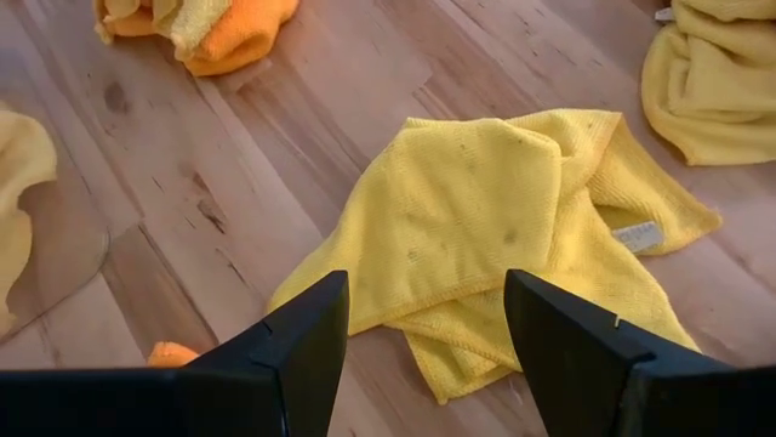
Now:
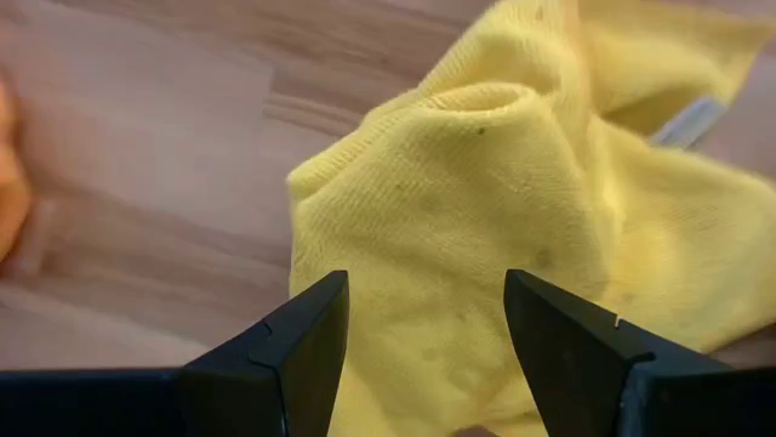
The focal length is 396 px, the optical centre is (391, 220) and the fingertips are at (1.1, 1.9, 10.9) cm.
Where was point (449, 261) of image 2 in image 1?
[460, 206]
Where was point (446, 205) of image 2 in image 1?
[478, 172]
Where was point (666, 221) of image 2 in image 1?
[594, 281]
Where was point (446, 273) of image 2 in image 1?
[454, 212]
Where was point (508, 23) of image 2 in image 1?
[568, 118]
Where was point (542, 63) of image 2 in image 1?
[572, 141]
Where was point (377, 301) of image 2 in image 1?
[408, 200]
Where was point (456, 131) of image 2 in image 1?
[508, 135]
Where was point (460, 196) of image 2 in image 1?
[489, 171]
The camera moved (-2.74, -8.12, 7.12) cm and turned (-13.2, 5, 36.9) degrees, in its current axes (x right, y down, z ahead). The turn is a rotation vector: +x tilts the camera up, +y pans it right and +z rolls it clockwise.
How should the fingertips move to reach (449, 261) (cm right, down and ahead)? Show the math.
Match in image 1: (460, 206)
Lens distortion: small
With the camera's turn undone = (460, 206) rotated by (13.2, -5, -36.9) degrees = (377, 89)
Parallax in y = 89 - 261 = -172 px
Pixels from centre = 89 - 220 = -131 px
Depth = (focal length * move down - pixels from centre * move ahead) / parallax = (396 * (-8.12) - (-131) * 7.12) / (-172) = (-3215.52 - (-932.72)) / (-172) = -2282.8 / (-172) = 13.3 cm
Right of the camera = (x - centre x) * depth / focal length = (449 - 391) * 13.3 / 396 = 1.9 cm
Down from the camera = (y - centre y) * depth / focal length = (261 - 220) * 13.3 / 396 = 1.4 cm
Offset = (right, down, depth) - fingertips = (1.9, 1.4, 13.3) - (1.1, 1.9, 10.9) = (0.8, -0.5, 2.4) cm
Between the fingers? no
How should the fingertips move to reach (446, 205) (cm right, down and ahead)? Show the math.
Match in image 1: (478, 172)
Lens distortion: small
With the camera's turn undone = (478, 172) rotated by (13.2, -5, -36.9) degrees = (371, 47)
Parallax in y = 47 - 205 = -158 px
Pixels from centre = 47 - 220 = -173 px
Depth = (focal length * move down - pixels from centre * move ahead) / parallax = (396 * (-8.12) - (-173) * 7.12) / (-158) = (-3215.52 - (-1231.76)) / (-158) = -1983.76 / (-158) = 12.6 cm
Right of the camera = (x - centre x) * depth / focal length = (446 - 391) * 12.6 / 396 = 1.8 cm
Down from the camera = (y - centre y) * depth / focal length = (205 - 220) * 12.6 / 396 = -0.5 cm
Offset = (right, down, depth) - fingertips = (1.8, -0.5, 12.6) - (1.1, 1.9, 10.9) = (0.7, -2.4, 1.7) cm
Between the fingers? no
